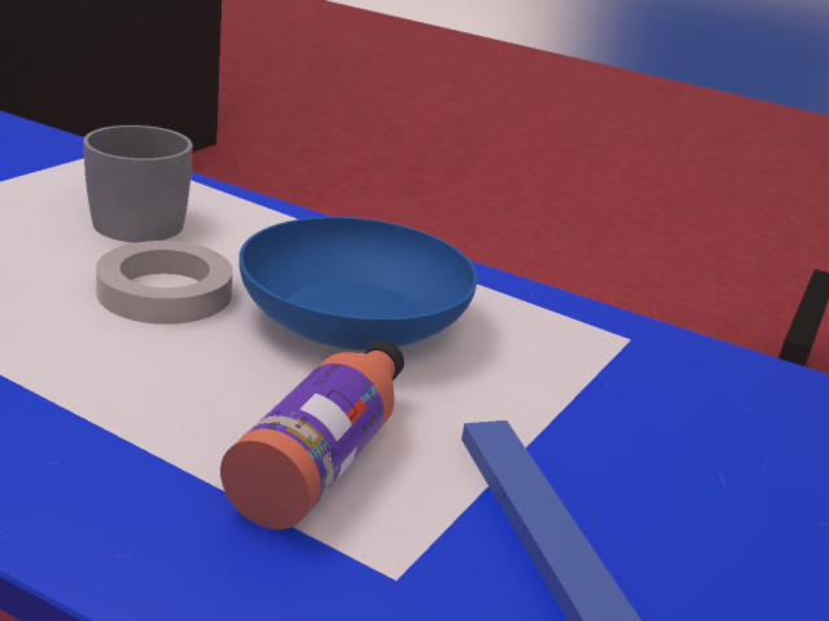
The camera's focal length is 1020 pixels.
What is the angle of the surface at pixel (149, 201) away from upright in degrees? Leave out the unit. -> 4
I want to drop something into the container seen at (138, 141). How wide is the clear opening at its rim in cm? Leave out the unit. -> 9.3
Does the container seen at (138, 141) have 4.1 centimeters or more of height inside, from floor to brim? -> Yes
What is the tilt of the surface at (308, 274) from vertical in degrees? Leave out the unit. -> 56
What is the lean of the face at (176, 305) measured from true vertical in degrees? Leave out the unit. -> 0
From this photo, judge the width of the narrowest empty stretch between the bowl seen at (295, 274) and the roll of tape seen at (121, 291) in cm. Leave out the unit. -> 1.6
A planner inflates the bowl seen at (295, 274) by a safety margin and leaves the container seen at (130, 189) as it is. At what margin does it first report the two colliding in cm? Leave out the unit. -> 11.8
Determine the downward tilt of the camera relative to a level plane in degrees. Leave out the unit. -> 27
